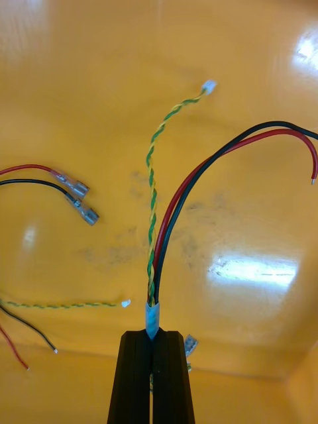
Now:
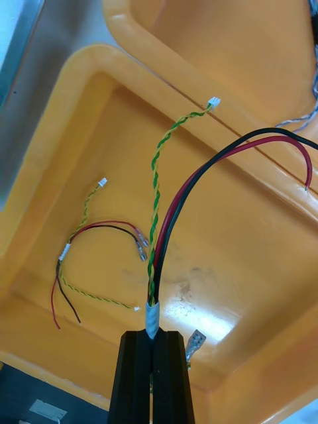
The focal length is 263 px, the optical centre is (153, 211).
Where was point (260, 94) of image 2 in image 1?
out of view
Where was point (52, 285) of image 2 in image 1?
out of view
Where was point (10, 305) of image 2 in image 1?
out of view
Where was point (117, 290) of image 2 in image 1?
[83, 285]
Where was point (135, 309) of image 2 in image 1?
[124, 304]
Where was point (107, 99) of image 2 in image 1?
out of view
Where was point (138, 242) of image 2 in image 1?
[69, 193]
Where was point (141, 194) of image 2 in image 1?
[23, 95]
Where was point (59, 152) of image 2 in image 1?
out of view
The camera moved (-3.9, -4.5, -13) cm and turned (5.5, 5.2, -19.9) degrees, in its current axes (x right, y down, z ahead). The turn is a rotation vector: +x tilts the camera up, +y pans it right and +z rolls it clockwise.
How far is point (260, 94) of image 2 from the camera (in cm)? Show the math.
In image 1: out of view, so can't triangulate
Estimated depth ≈ 20.9 cm
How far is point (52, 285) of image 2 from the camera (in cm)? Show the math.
In image 1: out of view, so can't triangulate
Estimated depth ≈ 30.2 cm
